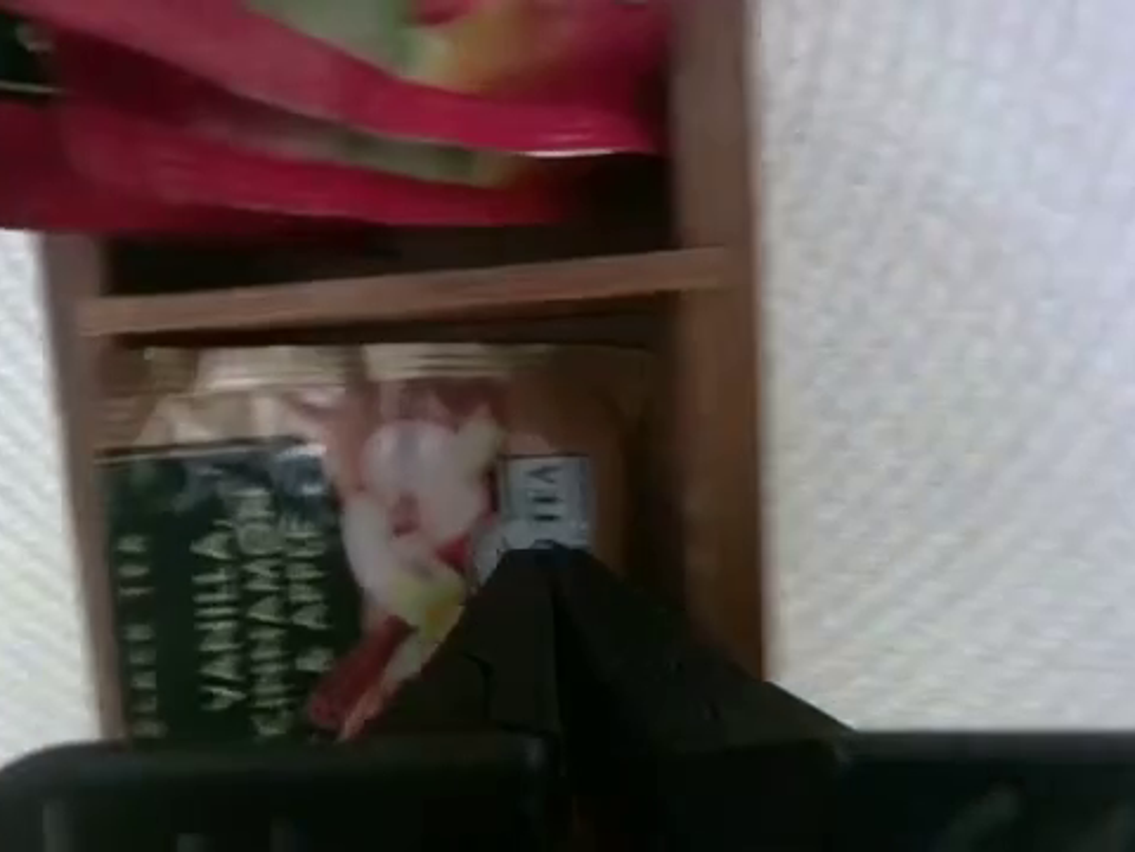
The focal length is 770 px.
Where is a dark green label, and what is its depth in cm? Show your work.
Location: (235, 590)
Endpoints: (114, 603), (352, 580)
Size in pixels = √((352 − 114)² + (603 − 580)²) = 239 px
Real size ≈ 3.2 cm
Distance from the camera = focal length × real size / size in pixels = 770 × 3.2 / 239 = 10.3 cm
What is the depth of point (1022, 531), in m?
0.119
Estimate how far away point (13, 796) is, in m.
0.035
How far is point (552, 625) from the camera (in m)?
0.082
